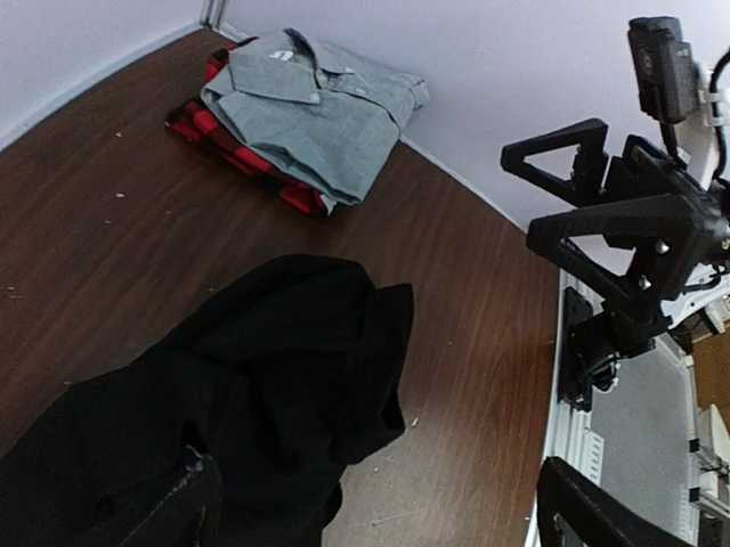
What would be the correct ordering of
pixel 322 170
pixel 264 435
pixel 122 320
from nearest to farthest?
pixel 264 435, pixel 122 320, pixel 322 170

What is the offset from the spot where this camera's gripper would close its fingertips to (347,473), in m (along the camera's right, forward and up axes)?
(-0.024, 0.205, -0.106)

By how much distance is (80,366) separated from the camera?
234 mm

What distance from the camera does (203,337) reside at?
24.6cm

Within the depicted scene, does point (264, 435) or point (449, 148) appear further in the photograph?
point (449, 148)

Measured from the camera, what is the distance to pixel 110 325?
0.259 m

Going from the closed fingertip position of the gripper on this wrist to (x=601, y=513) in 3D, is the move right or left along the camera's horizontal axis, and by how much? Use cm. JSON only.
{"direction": "right", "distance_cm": 4.6}

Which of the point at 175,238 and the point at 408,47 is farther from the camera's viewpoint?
the point at 408,47

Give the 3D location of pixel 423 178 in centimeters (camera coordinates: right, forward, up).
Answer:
(6.9, 52.2, 15.1)

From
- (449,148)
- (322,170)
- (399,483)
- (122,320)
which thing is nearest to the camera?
(122,320)

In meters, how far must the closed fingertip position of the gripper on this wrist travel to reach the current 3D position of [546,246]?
0.127

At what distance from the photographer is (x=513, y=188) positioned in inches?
23.08

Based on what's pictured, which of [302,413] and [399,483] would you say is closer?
[302,413]

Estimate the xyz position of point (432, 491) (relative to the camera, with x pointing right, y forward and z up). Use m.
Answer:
(0.055, 0.322, -0.194)

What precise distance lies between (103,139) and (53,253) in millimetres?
144

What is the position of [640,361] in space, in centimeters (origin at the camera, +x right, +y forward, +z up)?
(50.6, 60.1, -14.5)

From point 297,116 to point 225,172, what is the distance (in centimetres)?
10.4

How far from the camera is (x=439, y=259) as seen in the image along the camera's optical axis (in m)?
0.463

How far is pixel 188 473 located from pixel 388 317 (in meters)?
0.237

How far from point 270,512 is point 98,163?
0.357 meters

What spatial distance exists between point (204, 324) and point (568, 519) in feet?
0.857

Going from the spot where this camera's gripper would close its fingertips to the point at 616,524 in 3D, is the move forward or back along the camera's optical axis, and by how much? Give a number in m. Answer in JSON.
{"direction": "back", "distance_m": 0.038}

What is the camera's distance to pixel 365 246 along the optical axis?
16.39 inches

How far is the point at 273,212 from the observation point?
38.1 cm

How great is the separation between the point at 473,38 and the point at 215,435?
0.542 m

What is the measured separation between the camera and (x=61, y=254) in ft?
0.846

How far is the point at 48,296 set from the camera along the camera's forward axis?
239 millimetres
